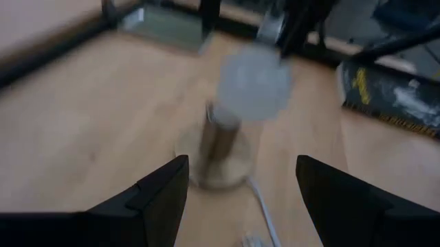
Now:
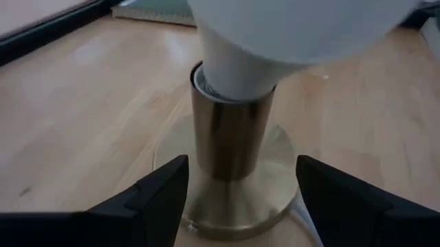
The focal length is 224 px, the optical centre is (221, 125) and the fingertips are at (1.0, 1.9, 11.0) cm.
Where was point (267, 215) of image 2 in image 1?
[235, 182]
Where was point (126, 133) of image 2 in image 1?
[149, 127]
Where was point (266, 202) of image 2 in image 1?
[232, 175]
